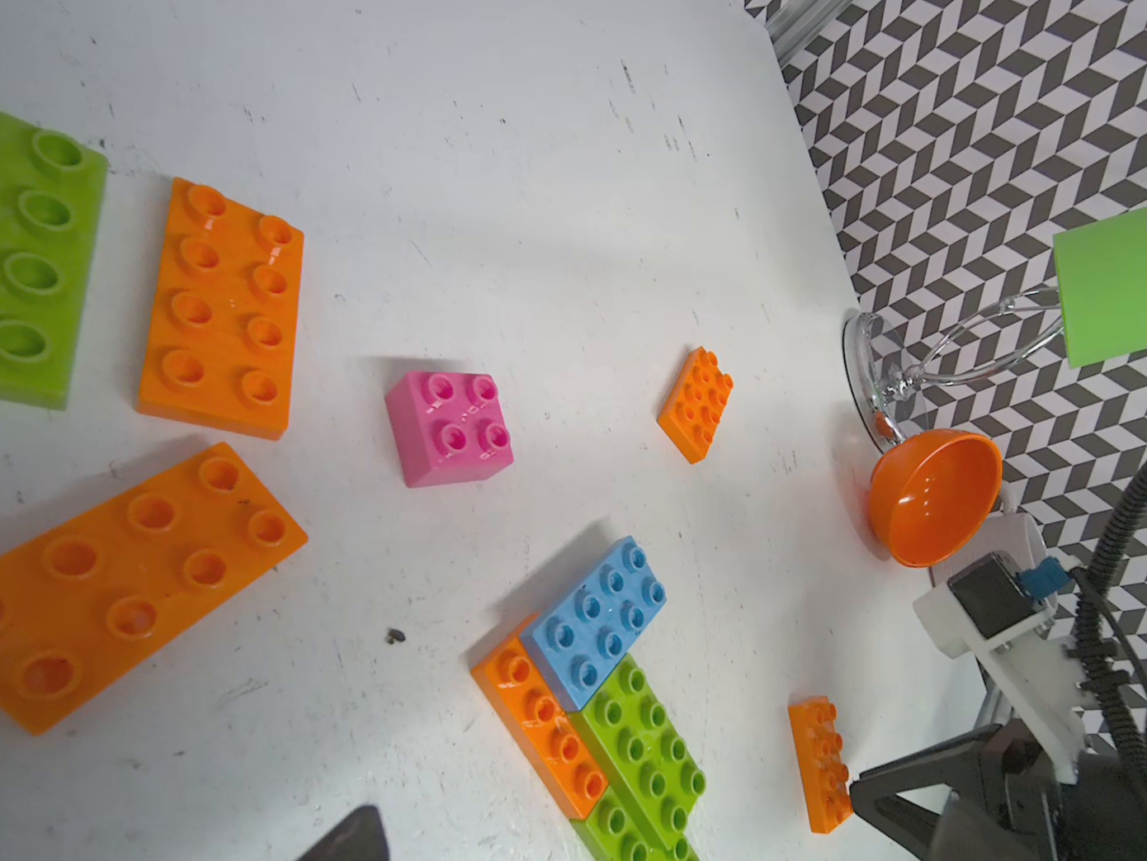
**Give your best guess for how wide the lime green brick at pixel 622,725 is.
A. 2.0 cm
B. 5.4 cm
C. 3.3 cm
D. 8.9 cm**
C

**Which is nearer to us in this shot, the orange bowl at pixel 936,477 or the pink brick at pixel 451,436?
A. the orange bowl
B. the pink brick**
B

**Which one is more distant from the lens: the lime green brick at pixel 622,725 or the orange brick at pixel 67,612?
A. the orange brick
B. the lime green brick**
B

